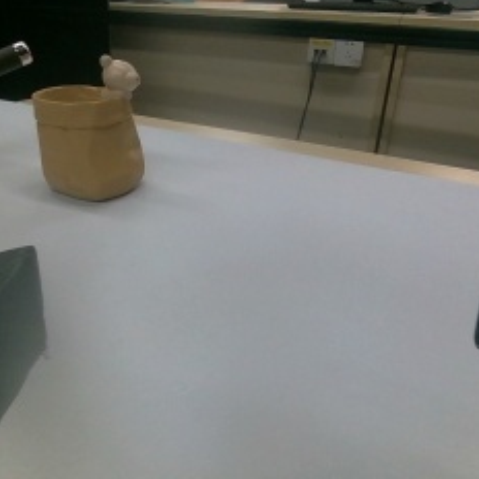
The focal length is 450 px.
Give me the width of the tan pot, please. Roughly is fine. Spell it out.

eight centimetres

